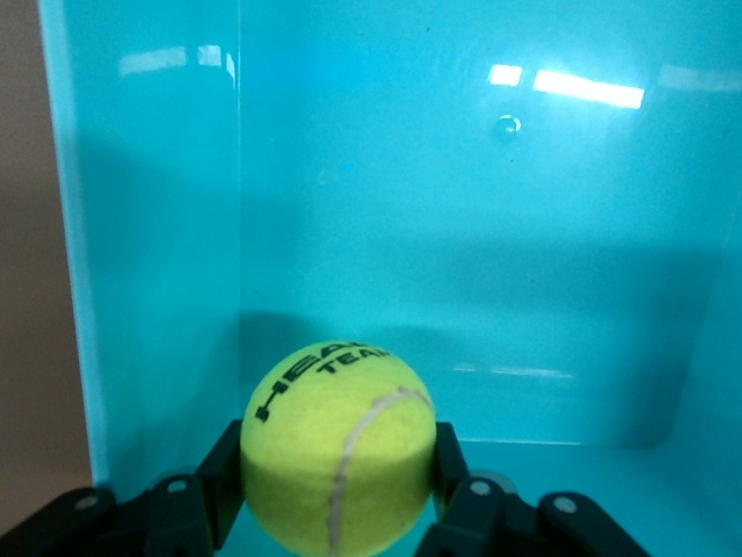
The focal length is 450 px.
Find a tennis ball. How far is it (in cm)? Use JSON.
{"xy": [339, 438], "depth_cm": 12.1}
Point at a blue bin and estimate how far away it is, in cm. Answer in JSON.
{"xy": [488, 190], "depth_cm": 19.5}
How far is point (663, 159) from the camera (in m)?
0.195
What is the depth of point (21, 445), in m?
0.216
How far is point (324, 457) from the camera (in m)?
0.120
